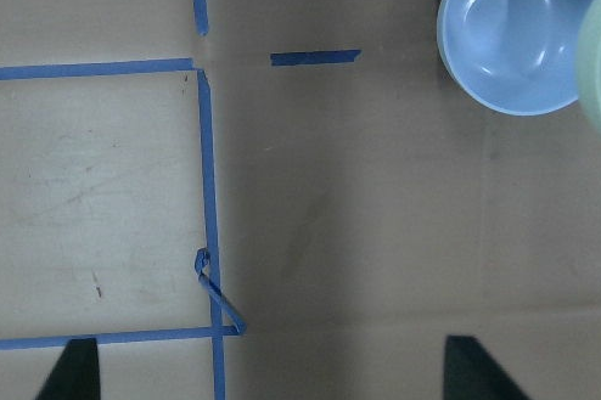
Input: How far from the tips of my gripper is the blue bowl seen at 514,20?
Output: 39 centimeters
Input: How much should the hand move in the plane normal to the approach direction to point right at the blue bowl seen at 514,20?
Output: right 22 centimeters, then up 12 centimeters
